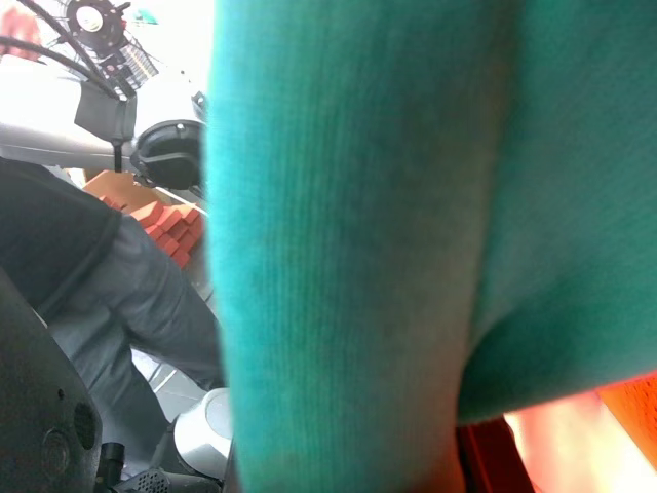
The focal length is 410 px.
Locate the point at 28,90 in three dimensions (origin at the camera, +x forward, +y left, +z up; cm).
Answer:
(28.9, 21.3, 11.2)

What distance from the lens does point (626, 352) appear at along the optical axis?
65 millimetres

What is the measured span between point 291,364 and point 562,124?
48 mm

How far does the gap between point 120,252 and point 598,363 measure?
0.690 meters

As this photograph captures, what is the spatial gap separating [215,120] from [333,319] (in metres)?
0.031

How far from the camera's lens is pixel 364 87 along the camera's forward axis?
47 mm

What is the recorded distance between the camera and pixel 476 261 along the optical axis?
57mm

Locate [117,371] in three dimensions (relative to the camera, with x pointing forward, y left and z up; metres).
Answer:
(0.652, 0.334, -0.203)

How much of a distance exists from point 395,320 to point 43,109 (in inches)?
13.41

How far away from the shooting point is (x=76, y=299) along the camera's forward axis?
0.595 m

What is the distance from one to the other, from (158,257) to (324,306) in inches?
28.58

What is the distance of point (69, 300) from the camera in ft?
1.921

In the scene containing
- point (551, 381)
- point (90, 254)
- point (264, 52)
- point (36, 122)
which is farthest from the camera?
point (90, 254)

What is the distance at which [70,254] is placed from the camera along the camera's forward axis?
581 millimetres

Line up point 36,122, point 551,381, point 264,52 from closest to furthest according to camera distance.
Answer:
point 264,52 < point 551,381 < point 36,122

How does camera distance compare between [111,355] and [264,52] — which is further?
[111,355]

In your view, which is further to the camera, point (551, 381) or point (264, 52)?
point (551, 381)

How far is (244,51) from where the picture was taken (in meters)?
0.049

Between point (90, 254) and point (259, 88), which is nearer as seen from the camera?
point (259, 88)

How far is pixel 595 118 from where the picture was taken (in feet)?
0.172

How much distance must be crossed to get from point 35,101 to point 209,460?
0.329 meters

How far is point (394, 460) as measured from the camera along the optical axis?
5.8cm

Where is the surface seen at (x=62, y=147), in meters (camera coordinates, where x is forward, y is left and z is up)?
(0.303, 0.197, 0.075)
